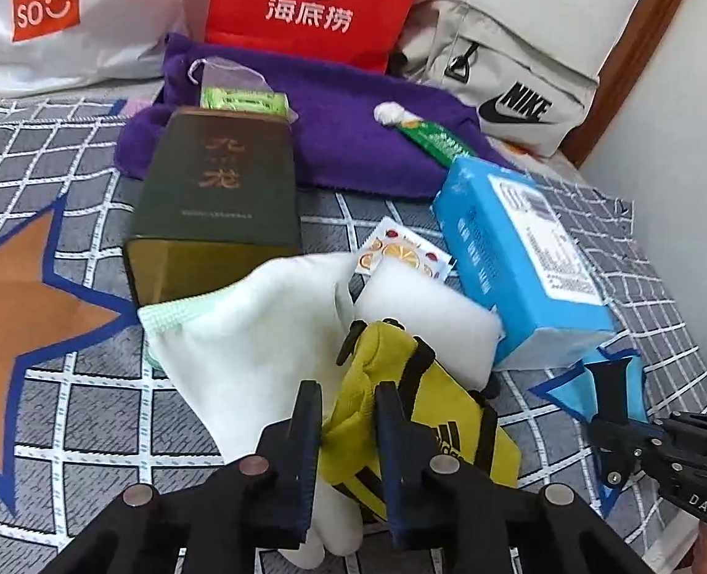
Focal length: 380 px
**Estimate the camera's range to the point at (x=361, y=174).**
Its depth is about 10.8 in.

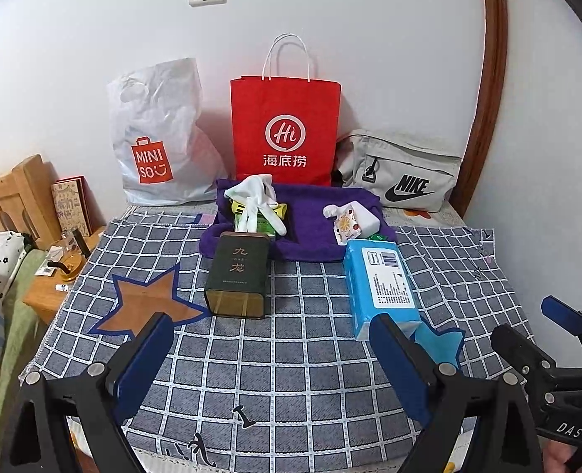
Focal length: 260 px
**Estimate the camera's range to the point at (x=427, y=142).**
Its depth is about 23.3 in.

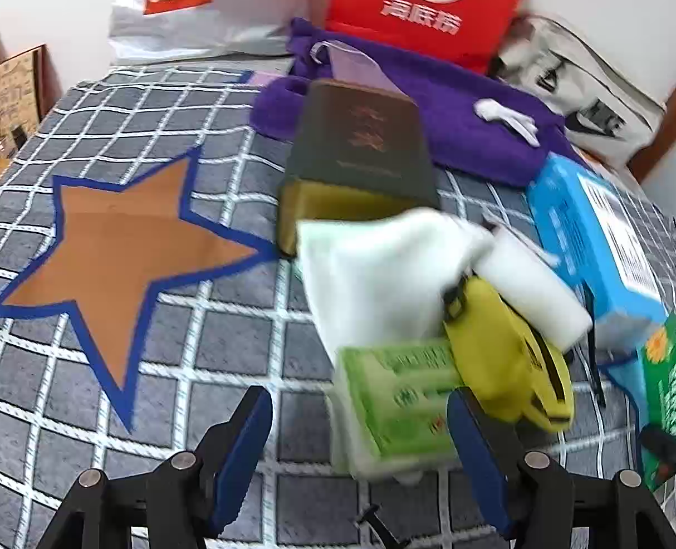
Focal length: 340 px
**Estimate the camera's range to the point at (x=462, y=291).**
Its depth is about 5.6 in.

